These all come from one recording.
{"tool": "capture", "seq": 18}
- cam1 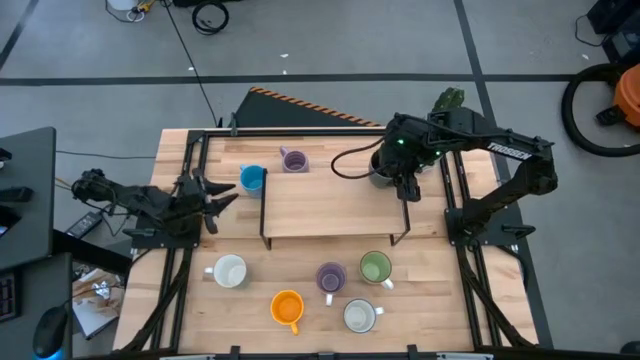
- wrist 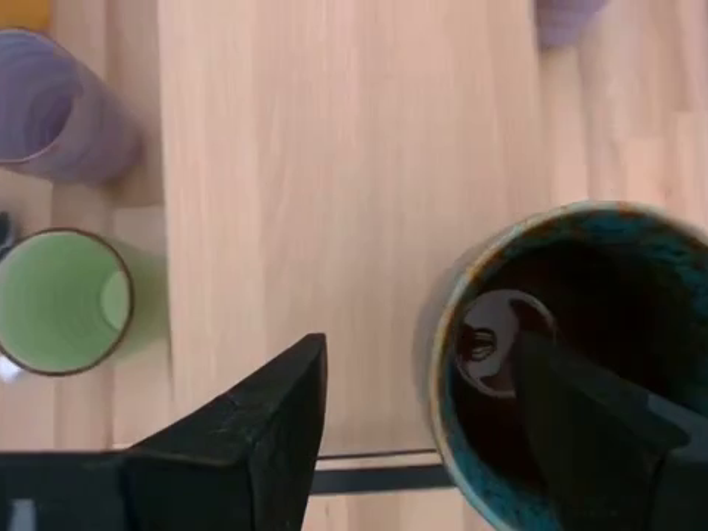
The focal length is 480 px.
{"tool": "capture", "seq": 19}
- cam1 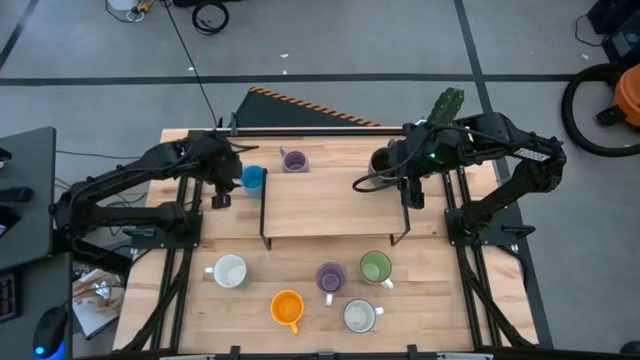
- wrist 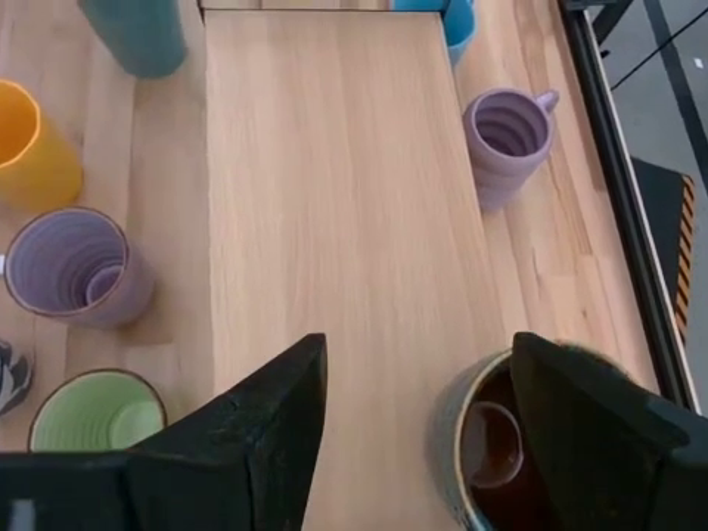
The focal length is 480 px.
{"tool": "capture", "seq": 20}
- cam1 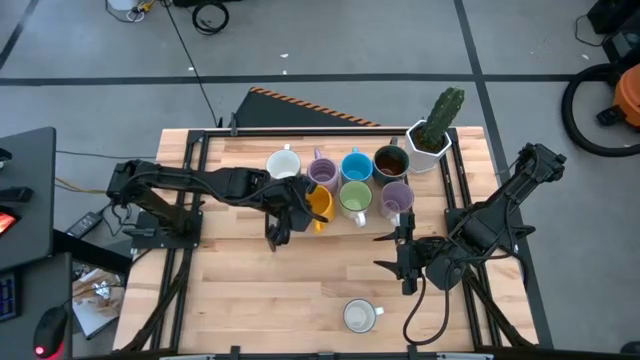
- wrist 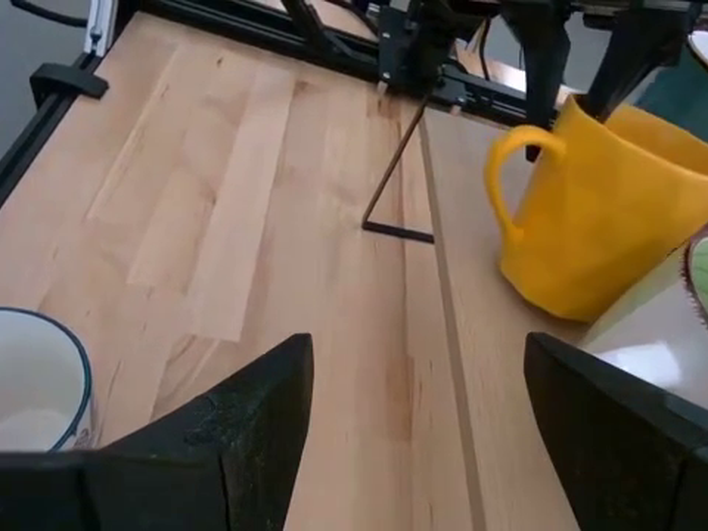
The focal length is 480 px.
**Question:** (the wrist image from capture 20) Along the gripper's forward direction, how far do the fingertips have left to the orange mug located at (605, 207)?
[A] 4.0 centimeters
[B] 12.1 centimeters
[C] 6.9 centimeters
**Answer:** B

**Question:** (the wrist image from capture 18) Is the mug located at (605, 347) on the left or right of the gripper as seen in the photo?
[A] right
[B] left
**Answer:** A

